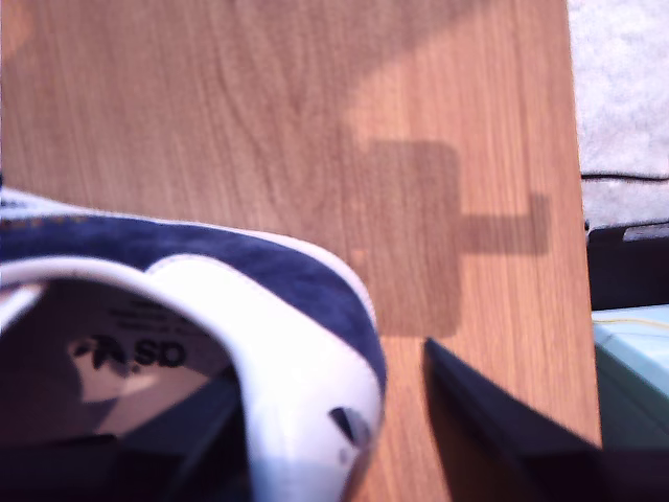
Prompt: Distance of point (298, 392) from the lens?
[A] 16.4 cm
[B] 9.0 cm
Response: [B] 9.0 cm

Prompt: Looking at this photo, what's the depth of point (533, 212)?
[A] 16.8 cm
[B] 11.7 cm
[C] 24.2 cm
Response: [A] 16.8 cm

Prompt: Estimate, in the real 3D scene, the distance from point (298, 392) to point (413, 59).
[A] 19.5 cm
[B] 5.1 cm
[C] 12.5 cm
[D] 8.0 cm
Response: [C] 12.5 cm

